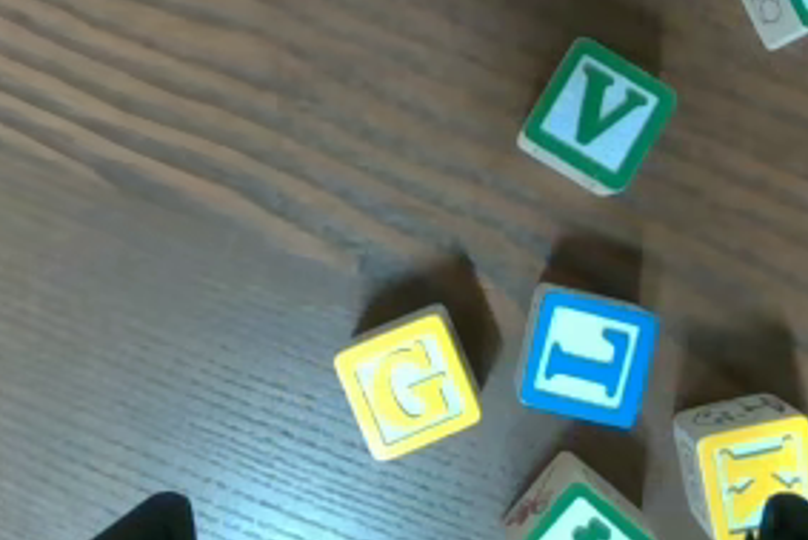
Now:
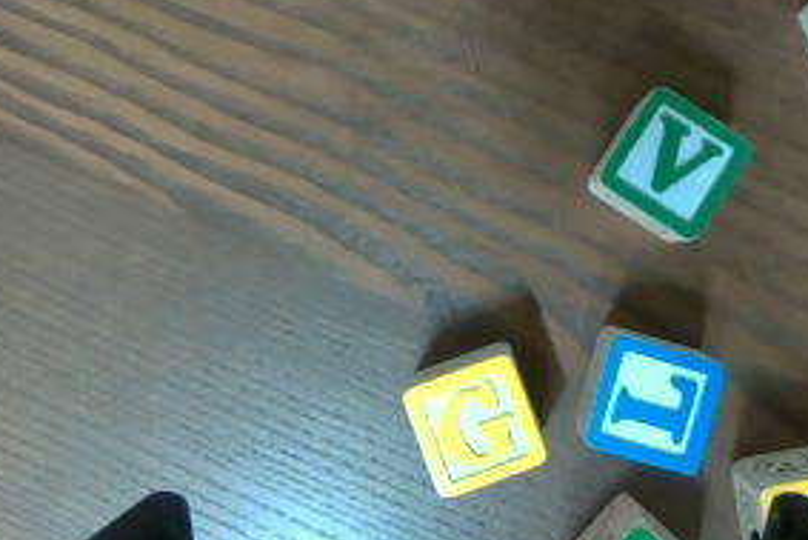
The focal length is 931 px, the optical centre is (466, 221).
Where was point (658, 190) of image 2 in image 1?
[583, 142]
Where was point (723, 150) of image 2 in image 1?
[648, 99]
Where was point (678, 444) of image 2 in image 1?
[611, 397]
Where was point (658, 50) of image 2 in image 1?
[582, 2]
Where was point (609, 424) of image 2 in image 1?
[542, 380]
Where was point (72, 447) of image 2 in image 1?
[7, 428]
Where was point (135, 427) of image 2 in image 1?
[70, 405]
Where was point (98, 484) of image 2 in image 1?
[35, 464]
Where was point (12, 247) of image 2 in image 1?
out of view
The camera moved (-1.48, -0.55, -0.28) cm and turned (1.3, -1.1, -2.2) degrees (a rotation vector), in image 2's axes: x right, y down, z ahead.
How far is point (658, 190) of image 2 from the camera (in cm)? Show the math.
Same point in image 1: (583, 142)
Lens distortion: small
Without the rotation = (583, 142) rotated by (-1.3, 1.1, 2.2) degrees = (604, 168)
Parallax in x = 604 - 658 = -54 px
Pixels from centre = 604 - 466 = 138 px
Depth = (focal length * move right - pixels from centre * move ahead) / parallax = (931 * (-1.48) - 138 * (-0.28)) / (-54) = (-1377.88 - (-38.64)) / (-54) = -1339.24 / (-54) = 24.8 cm
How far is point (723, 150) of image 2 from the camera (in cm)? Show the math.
Same point in image 1: (648, 99)
Lens distortion: small
Without the rotation = (648, 99) rotated by (-1.3, 1.1, 2.2) degrees = (670, 127)
Parallax in x = 670 - 723 = -53 px
Pixels from centre = 670 - 466 = 204 px
Depth = (focal length * move right - pixels from centre * move ahead) / parallax = (931 * (-1.48) - 204 * (-0.28)) / (-53) = (-1377.88 - (-57.12)) / (-53) = -1320.76 / (-53) = 24.9 cm
